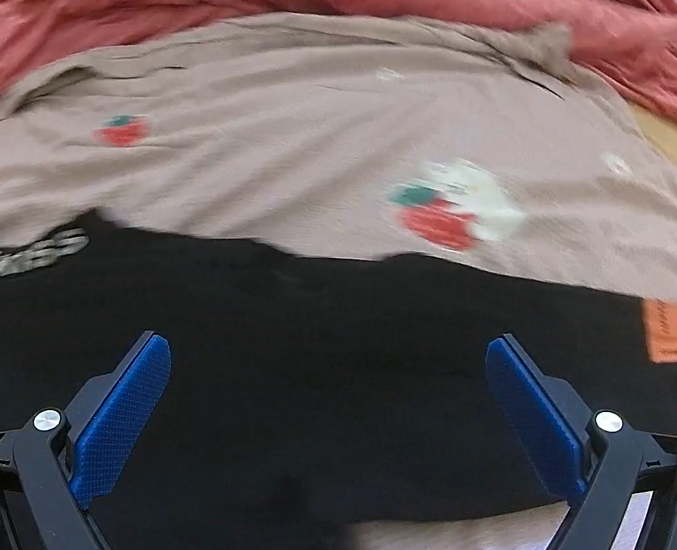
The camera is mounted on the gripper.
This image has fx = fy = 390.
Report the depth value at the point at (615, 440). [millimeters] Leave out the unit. 59
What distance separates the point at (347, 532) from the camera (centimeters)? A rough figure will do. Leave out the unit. 15
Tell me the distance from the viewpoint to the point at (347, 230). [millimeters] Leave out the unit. 262
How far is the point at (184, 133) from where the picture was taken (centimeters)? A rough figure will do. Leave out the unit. 31
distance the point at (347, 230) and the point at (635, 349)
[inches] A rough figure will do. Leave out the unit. 9
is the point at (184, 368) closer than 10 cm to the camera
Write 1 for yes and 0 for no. 0
